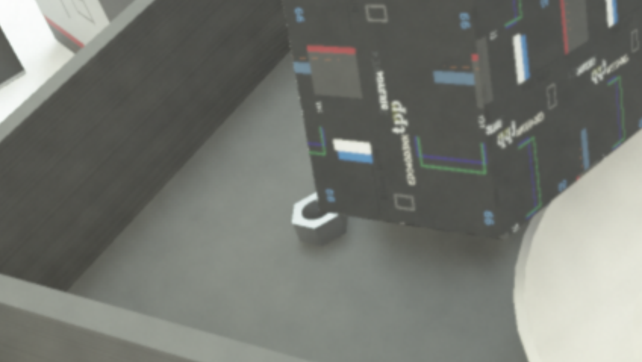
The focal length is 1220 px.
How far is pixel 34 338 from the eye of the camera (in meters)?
0.397

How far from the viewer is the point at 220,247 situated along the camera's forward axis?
49.7 cm

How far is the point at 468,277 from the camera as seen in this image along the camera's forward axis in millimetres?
439

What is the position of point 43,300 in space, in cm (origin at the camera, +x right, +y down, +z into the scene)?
(-8.6, 3.7, 38.5)

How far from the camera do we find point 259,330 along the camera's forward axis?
0.452 m

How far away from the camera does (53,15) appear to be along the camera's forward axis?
656mm

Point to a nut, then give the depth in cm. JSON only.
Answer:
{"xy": [317, 223], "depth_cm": 47.4}

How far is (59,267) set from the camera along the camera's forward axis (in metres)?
0.501

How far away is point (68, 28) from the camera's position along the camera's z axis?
2.107 feet

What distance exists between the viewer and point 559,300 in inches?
14.06

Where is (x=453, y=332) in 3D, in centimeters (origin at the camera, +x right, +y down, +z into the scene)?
(4.6, 5.3, 42.1)
